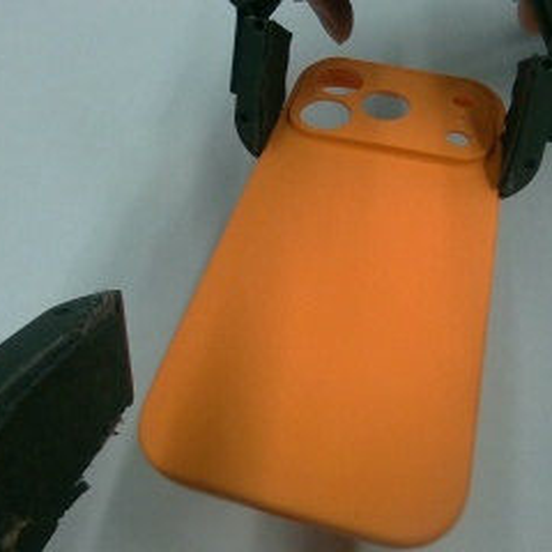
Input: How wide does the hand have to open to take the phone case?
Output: approx. 72 mm
